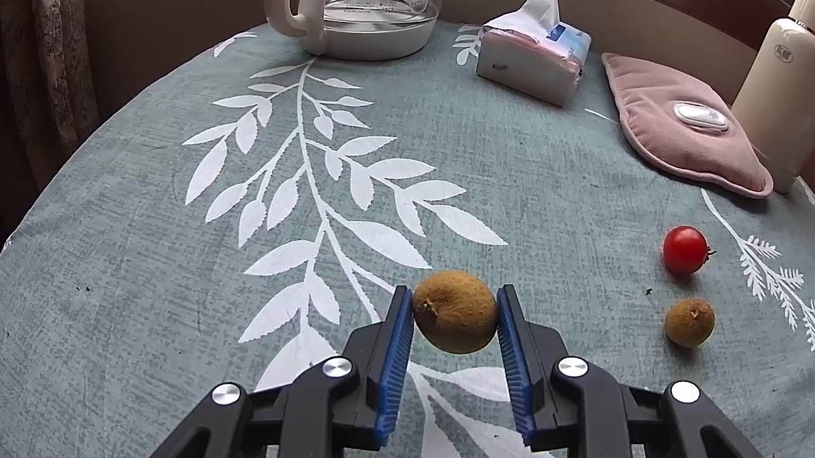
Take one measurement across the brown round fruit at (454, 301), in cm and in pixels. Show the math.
Physical span ~ 2.7 cm
Edge pixels: (454, 270), (454, 354)
Span in the image = 354 - 270 = 84 px
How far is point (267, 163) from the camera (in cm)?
20.1
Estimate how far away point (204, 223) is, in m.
0.163
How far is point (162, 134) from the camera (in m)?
0.196
